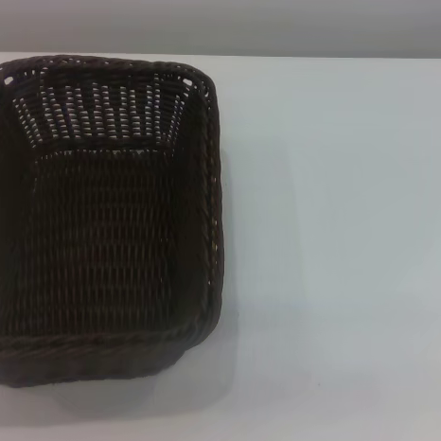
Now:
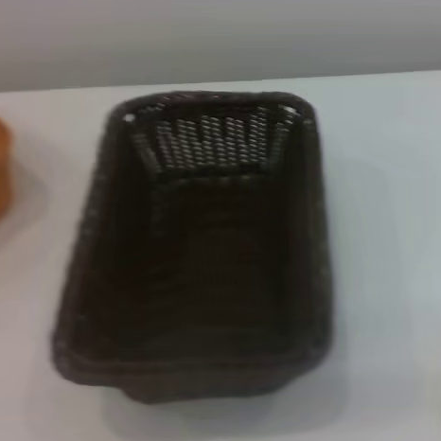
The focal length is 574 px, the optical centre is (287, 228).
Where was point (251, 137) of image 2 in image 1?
[146, 109]
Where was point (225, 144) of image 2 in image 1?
[117, 115]
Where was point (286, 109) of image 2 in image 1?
[183, 81]
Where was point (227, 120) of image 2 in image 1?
[120, 89]
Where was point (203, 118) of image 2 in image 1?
[93, 86]
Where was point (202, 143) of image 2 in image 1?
[91, 112]
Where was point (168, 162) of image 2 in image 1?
[52, 131]
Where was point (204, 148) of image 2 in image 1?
[94, 118]
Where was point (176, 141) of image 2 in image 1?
[61, 109]
